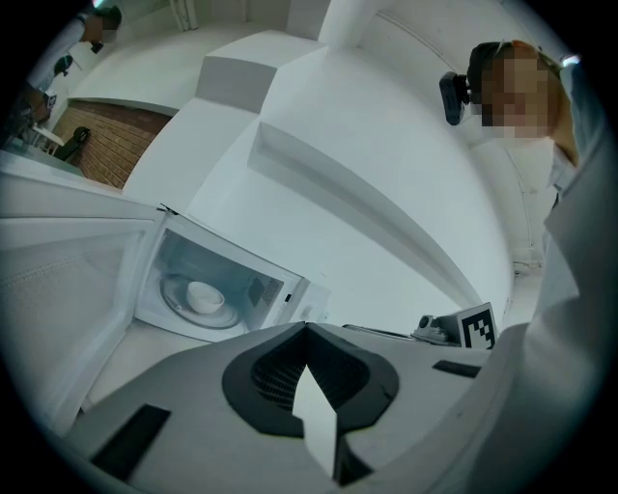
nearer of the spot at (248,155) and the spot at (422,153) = spot at (248,155)
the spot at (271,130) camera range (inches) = 20
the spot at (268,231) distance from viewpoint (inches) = 25
